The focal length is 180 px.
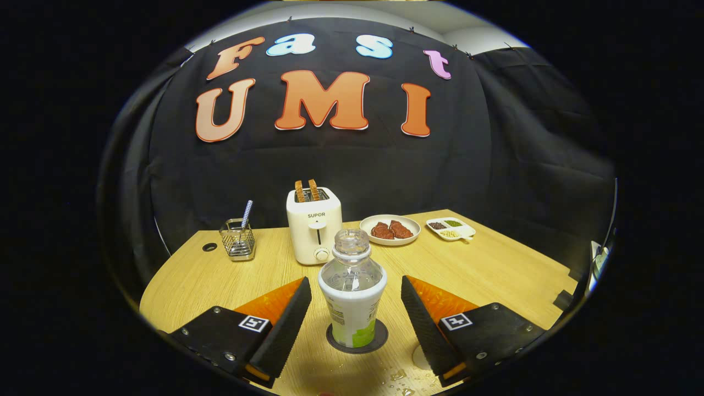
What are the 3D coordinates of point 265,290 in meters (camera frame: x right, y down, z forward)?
(-0.179, 0.191, 0.283)

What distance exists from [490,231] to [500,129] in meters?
0.82

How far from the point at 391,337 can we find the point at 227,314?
9.96 inches

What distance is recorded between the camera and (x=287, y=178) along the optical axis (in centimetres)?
62.1

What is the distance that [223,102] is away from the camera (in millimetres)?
452

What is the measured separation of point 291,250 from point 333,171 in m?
0.37

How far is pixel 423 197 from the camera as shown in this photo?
820 mm

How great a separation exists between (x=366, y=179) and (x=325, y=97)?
0.41 meters

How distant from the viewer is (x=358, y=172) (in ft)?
2.26

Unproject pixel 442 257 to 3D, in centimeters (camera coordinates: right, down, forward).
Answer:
(22.8, 16.0, 42.2)

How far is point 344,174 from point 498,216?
1.03 meters

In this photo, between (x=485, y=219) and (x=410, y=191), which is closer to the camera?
(x=410, y=191)

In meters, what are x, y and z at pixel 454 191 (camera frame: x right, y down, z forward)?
(0.527, -0.086, 0.867)

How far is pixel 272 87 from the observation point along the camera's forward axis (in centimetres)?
49.5

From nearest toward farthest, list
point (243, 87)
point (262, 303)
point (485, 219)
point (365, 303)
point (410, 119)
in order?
point (262, 303)
point (365, 303)
point (243, 87)
point (410, 119)
point (485, 219)

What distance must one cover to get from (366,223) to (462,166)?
2.174 feet

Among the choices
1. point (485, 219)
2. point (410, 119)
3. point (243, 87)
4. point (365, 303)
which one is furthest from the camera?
point (485, 219)

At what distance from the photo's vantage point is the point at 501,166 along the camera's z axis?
33.07 inches

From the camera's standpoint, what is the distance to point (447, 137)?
0.77 meters

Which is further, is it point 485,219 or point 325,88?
point 485,219

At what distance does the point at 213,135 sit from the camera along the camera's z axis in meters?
0.49

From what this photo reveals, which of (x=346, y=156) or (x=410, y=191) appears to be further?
(x=410, y=191)

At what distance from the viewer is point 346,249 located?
121 millimetres
